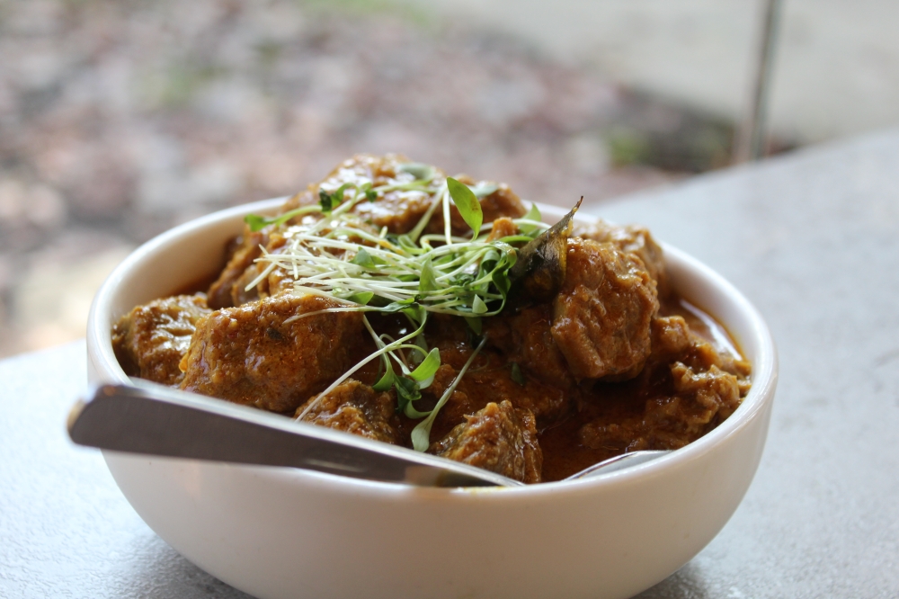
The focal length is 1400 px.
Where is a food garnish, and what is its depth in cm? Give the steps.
Position in the image: (407, 273)
Edge pixels: (262, 271), (556, 279)
Apparent size = √((556 - 262)² + (279 - 271)²) = 294 px
Real size ≈ 6.7 cm
Depth = focal length · real size / apparent size = 1400 · 6.7 / 294 = 31.9 cm
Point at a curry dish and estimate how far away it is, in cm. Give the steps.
Position in the image: (445, 326)
Edge pixels: (135, 308), (746, 362)
Apparent size = √((746 - 135)² + (362 - 308)²) = 613 px
Real size ≈ 13.7 cm
Depth = focal length · real size / apparent size = 1400 · 13.7 / 613 = 31.3 cm
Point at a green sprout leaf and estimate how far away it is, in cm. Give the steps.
Position in the image: (429, 421)
Edge pixels: (413, 448), (483, 339)
Apparent size = √((483 - 413)² + (448 - 339)²) = 130 px
Real size ≈ 2.7 cm
Depth = focal length · real size / apparent size = 1400 · 2.7 / 130 = 29.1 cm
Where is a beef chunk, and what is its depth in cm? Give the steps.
Position in the image: (271, 352)
Edge pixels: (182, 368), (362, 334)
Apparent size = √((362 - 182)² + (368 - 334)²) = 183 px
Real size ≈ 3.9 cm
Depth = focal length · real size / apparent size = 1400 · 3.9 / 183 = 29.8 cm
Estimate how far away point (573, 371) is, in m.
0.313
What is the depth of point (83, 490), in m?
0.345
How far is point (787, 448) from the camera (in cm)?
38.0
